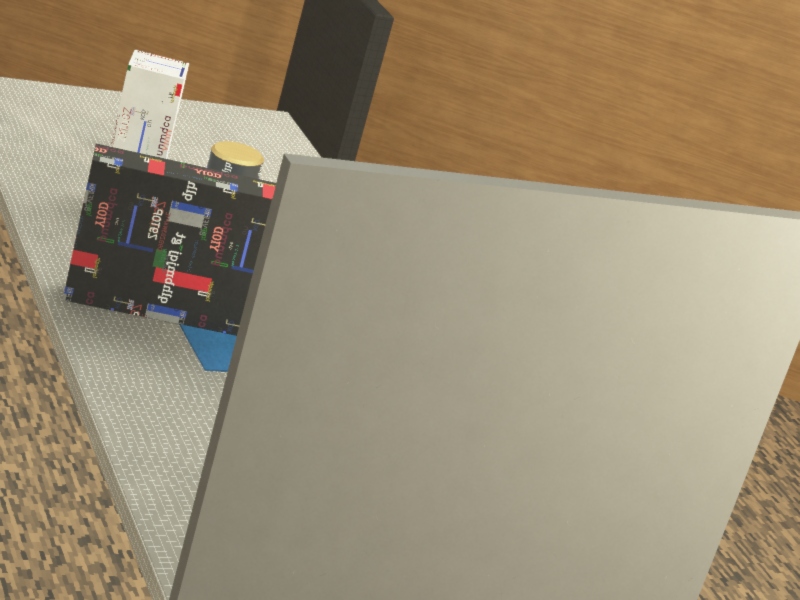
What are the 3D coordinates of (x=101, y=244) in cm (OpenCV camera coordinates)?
(-35.9, -6.7, 229.7)

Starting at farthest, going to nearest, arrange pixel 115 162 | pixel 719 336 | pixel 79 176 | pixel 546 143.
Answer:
pixel 546 143 > pixel 79 176 > pixel 115 162 > pixel 719 336

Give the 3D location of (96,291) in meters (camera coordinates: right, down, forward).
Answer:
(-0.369, -0.010, 2.323)

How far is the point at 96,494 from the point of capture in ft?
12.158

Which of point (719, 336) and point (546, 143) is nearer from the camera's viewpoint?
point (719, 336)

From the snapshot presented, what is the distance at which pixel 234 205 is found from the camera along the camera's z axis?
2288mm

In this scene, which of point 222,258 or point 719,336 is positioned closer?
point 719,336

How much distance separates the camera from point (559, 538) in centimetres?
189.7

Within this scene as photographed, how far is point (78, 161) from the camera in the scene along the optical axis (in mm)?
2734

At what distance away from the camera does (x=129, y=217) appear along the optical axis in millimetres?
2284

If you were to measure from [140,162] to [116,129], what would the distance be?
0.257 meters

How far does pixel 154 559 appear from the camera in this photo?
188.4cm

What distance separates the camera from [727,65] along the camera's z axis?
15.506 feet

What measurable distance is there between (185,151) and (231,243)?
60.1cm

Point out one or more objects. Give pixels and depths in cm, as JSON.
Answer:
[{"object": "box", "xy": [167, 240], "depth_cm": 230.1}]

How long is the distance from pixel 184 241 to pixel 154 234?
0.037 meters

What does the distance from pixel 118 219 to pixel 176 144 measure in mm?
624

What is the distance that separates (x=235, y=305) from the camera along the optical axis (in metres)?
2.345
